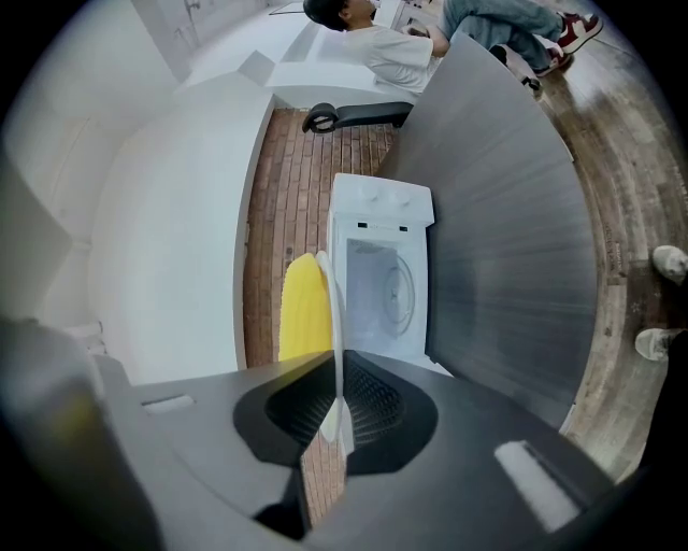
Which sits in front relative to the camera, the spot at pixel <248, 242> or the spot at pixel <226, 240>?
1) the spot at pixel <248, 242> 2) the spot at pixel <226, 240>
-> 2) the spot at pixel <226, 240>
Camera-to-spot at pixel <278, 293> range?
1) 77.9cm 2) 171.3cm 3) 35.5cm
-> 1) 77.9cm
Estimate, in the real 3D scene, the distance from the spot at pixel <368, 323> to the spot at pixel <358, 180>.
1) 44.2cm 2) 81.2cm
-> 1) 44.2cm
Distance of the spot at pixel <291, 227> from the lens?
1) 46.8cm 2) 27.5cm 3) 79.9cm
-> 3) 79.9cm
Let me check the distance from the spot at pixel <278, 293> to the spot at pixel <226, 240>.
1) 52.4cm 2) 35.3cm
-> 2) 35.3cm
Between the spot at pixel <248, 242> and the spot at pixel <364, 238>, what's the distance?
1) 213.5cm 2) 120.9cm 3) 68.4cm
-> 3) 68.4cm
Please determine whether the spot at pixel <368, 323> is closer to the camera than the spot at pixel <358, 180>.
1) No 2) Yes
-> 1) No
